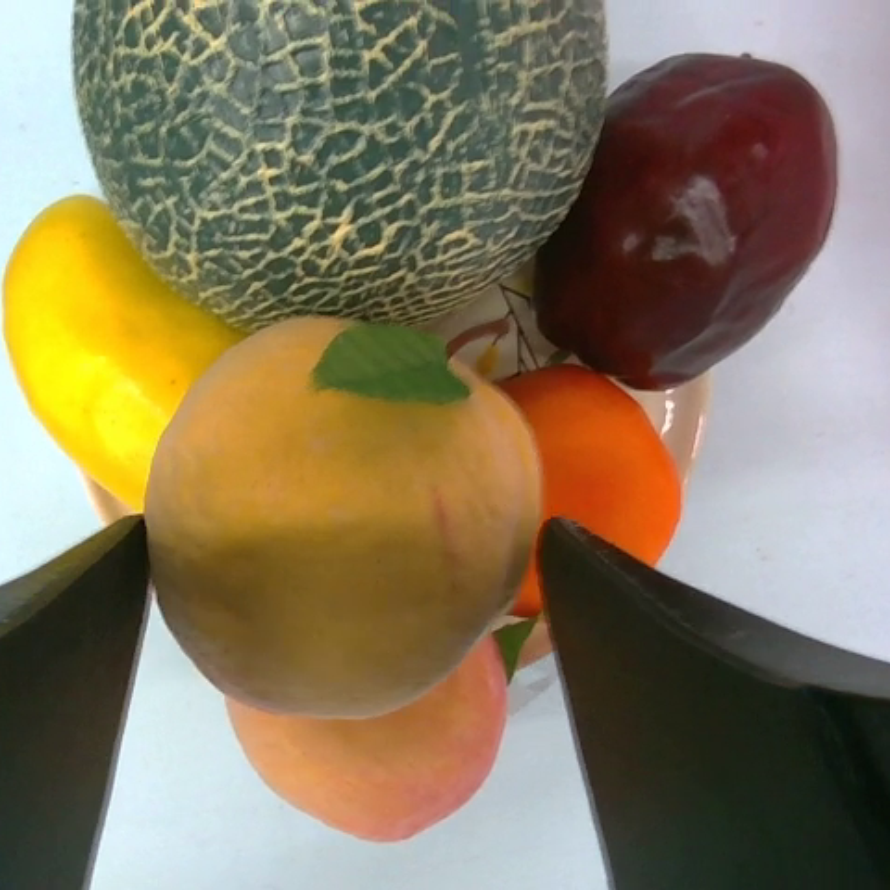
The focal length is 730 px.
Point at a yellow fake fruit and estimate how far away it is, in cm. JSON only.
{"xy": [340, 536], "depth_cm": 12.1}
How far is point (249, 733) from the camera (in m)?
0.182
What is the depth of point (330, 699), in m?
0.134
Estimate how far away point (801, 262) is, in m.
0.181
